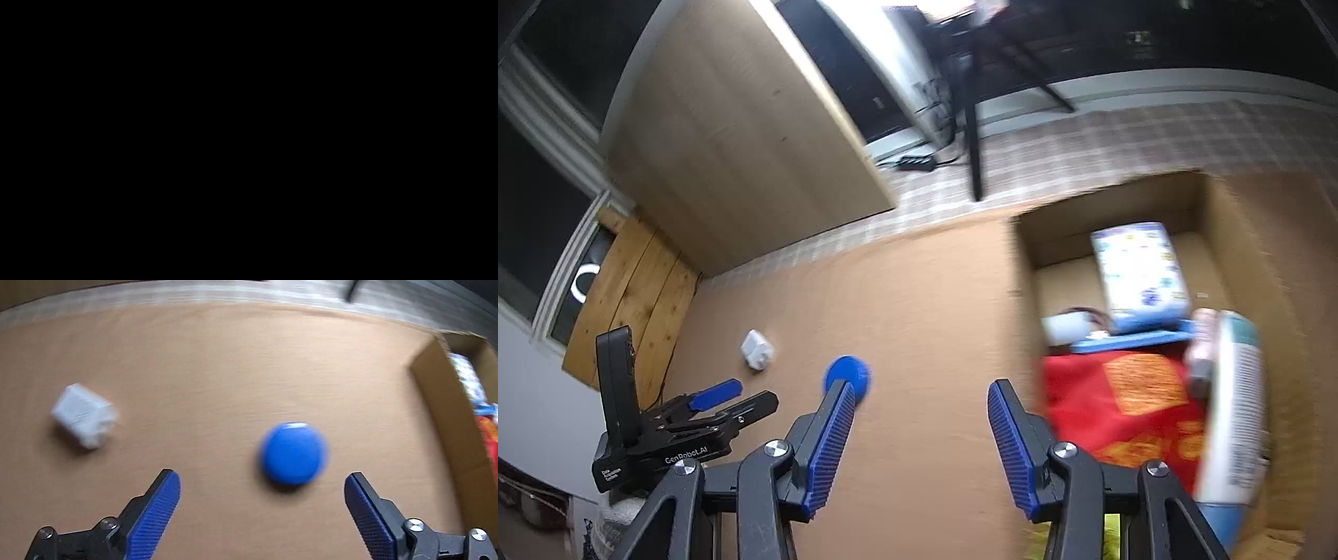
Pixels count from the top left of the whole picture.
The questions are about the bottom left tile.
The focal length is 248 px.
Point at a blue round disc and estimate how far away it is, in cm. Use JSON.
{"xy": [292, 453], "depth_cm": 17.3}
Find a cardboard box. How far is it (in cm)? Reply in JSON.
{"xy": [446, 407], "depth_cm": 21.1}
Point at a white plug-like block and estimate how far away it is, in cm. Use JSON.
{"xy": [83, 416], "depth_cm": 14.5}
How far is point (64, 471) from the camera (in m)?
0.144
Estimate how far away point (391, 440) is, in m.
0.208
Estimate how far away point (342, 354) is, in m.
0.241
